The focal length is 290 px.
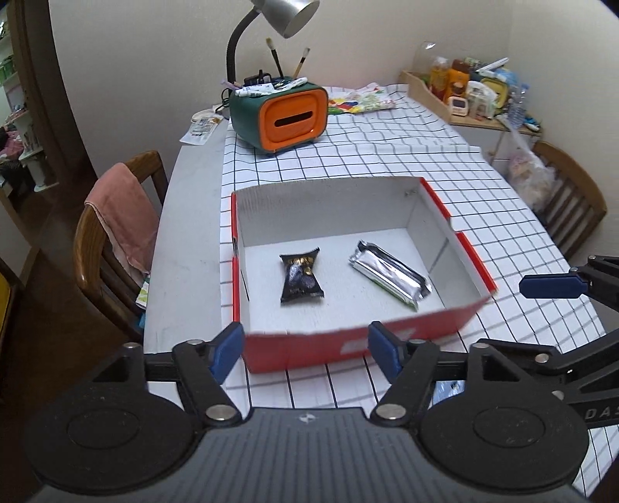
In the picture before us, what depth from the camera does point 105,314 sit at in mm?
451

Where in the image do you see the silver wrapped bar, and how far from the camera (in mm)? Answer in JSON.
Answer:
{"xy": [389, 273], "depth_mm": 393}

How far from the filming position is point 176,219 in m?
0.491

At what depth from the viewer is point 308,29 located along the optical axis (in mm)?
756

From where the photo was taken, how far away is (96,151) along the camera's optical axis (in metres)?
0.865

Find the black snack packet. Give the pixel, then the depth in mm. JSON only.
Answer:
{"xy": [301, 275], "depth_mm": 376}

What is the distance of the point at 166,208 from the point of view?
51.1 centimetres

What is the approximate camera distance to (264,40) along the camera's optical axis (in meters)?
0.754

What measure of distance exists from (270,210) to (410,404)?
36.5 cm

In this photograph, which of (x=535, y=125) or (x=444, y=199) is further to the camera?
(x=535, y=125)

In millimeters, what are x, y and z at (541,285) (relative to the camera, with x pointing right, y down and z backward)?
(175, 21, -162)

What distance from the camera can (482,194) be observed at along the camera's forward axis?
1.842 ft

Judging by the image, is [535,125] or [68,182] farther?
[68,182]

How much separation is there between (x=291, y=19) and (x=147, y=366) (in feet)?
2.383

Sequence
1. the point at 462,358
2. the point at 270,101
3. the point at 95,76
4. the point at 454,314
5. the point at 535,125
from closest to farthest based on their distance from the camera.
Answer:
the point at 462,358 → the point at 454,314 → the point at 270,101 → the point at 95,76 → the point at 535,125

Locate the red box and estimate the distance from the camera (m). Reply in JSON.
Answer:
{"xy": [347, 342], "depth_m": 0.273}

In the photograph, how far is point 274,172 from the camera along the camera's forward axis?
58.1 cm

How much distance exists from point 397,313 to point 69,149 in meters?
2.804

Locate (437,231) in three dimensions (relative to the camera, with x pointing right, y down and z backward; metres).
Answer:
(0.184, -0.037, -0.375)

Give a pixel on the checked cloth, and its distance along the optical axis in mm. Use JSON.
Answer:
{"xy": [386, 151], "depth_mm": 651}

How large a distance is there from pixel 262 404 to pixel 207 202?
0.374m
